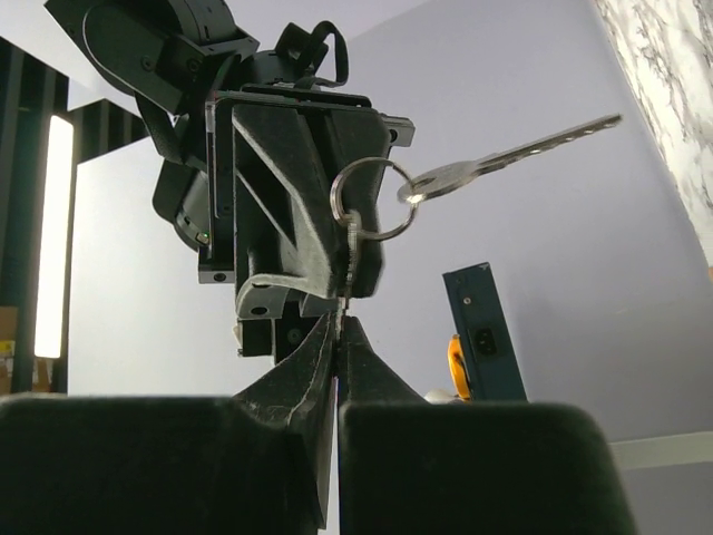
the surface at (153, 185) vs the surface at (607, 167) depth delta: 32 centimetres.
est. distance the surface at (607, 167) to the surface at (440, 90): 32 centimetres.
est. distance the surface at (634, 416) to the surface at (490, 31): 69 centimetres.
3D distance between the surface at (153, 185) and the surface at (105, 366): 41 centimetres.
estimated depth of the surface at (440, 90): 80 centimetres.
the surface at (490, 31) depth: 80 centimetres.
